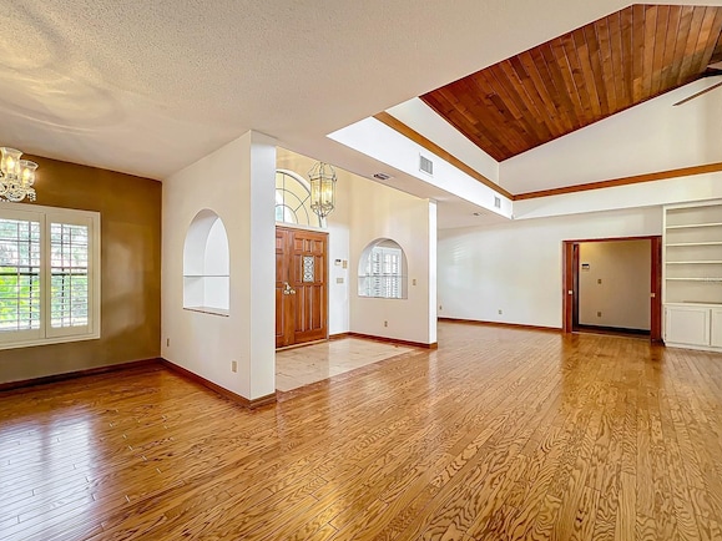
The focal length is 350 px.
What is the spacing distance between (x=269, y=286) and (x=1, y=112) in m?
2.67

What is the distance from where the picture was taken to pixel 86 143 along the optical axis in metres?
3.59

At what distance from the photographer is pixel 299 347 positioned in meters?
6.15

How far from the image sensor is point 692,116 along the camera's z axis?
6387 mm

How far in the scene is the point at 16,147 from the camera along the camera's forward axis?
3696 mm

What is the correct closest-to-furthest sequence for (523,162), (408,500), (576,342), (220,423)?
(408,500) → (220,423) → (576,342) → (523,162)

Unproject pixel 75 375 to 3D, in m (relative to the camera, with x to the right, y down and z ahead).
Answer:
(-3.57, 1.32, 4.17)

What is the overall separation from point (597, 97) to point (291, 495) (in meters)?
7.62

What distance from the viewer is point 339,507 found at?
73.4 inches

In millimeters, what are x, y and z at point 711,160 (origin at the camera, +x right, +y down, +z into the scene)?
(6020, -1889, 6232)

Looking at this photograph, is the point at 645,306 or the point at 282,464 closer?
the point at 282,464

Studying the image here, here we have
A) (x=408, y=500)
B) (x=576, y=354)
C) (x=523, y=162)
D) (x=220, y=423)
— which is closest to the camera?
(x=408, y=500)

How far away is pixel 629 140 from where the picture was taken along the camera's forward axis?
697 centimetres

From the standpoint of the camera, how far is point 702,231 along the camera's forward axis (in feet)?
20.8

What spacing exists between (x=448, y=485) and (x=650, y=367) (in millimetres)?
4505

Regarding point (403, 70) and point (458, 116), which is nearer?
point (403, 70)

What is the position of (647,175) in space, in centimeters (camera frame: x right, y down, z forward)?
(536, -178, 673)

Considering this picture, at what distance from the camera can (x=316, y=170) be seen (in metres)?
6.10

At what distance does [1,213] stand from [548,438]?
19.2 ft

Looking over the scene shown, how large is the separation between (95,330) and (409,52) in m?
4.82

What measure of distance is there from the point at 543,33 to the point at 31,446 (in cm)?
444

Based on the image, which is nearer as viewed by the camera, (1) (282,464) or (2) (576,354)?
(1) (282,464)

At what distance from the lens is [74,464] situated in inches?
89.1
